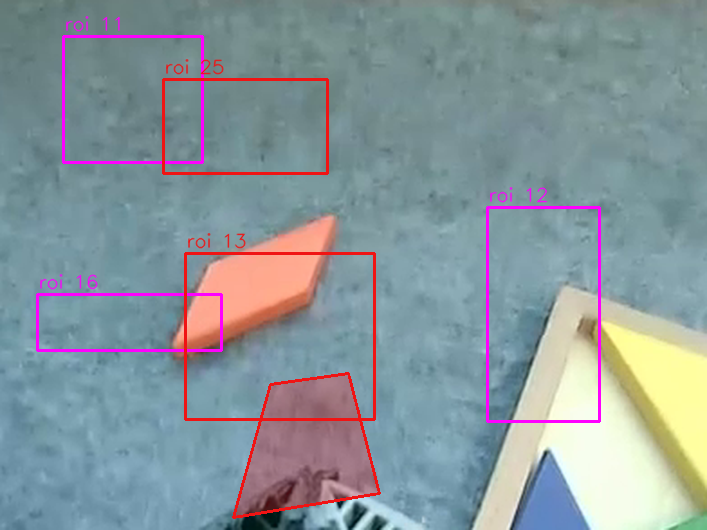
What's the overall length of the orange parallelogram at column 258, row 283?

Around 5.7 cm

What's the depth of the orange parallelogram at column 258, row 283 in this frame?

Around 27.1 cm

